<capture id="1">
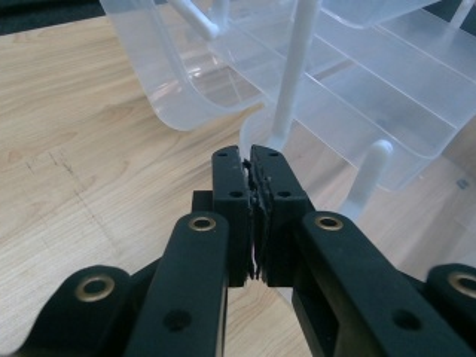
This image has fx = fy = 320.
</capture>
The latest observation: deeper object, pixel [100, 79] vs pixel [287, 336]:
pixel [100, 79]
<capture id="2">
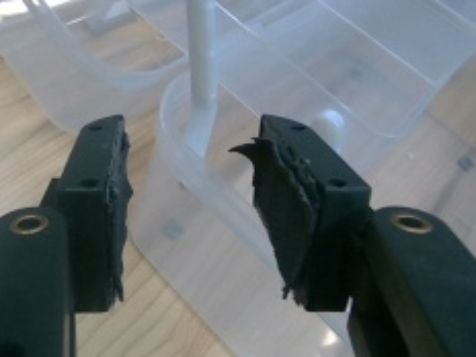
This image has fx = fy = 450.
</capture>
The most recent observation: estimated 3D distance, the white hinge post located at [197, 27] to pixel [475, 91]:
16.6 in
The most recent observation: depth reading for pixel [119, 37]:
13.5 in
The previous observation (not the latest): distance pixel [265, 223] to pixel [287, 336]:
7.4 in
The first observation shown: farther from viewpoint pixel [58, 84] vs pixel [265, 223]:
pixel [58, 84]
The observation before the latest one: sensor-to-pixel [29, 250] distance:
9.2 in
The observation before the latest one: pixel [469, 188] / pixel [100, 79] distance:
17.8 in
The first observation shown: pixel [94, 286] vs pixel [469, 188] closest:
pixel [94, 286]
